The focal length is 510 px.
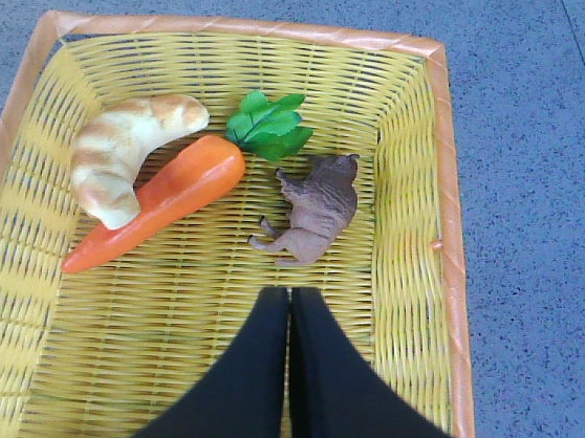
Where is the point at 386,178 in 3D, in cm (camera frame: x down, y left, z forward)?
(-3.0, -7.0, 38.2)

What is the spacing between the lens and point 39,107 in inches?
13.43

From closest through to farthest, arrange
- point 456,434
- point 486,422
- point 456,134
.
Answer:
point 456,434
point 486,422
point 456,134

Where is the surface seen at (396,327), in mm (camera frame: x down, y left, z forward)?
(70, -67, 338)

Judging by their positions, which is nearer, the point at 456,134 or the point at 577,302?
the point at 577,302

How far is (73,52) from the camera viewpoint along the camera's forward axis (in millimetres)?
361

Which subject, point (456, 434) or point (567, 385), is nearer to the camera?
point (456, 434)

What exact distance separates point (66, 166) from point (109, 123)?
48 mm

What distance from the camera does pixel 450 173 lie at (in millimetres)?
334

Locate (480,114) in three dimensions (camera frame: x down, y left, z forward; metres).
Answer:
(-0.086, -0.155, 0.425)

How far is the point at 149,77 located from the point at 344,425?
1.167ft

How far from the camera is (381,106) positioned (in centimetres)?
39.6

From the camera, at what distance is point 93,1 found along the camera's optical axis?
0.442 meters

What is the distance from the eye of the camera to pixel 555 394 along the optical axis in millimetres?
357

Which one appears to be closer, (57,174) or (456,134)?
(57,174)

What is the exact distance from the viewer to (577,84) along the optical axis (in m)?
0.440

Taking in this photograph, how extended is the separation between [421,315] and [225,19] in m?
0.239

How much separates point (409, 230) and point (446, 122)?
7.7cm

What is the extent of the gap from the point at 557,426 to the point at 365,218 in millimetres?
186

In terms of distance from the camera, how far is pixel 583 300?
379 mm

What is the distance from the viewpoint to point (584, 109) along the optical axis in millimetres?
432

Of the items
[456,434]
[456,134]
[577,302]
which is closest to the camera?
[456,434]

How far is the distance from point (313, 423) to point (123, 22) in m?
0.353
